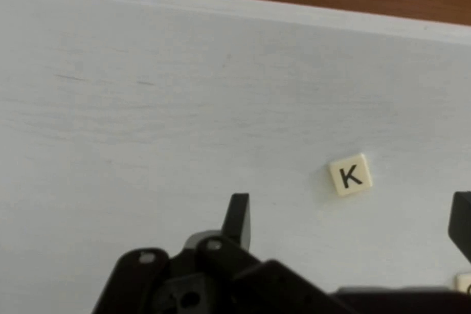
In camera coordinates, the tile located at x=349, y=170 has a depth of 19 cm.
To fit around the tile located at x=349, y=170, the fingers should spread 2 cm.
